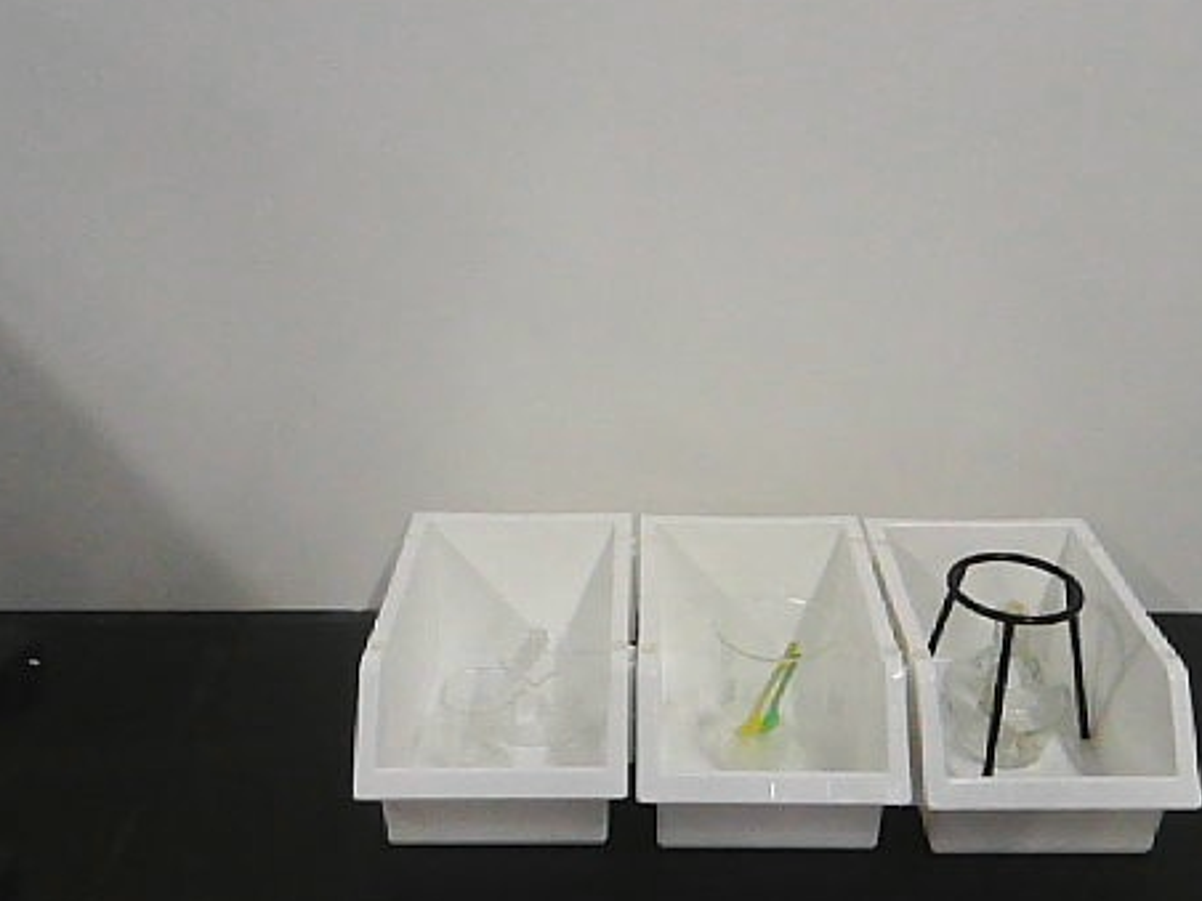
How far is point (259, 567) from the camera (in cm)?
100.3
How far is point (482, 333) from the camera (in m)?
0.923
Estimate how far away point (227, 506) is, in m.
0.983
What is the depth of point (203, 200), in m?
0.893
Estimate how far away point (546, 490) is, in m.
0.974
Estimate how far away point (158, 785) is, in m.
0.837
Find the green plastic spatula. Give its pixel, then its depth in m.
(769, 713), 0.837 m
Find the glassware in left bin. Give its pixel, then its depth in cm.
(493, 713), 86.3 cm
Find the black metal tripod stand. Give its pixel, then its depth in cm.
(956, 578), 90.6 cm
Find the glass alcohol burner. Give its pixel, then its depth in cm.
(1030, 729), 85.7 cm
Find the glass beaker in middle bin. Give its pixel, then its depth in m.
(764, 649), 0.927 m
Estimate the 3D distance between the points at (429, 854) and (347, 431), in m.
0.326
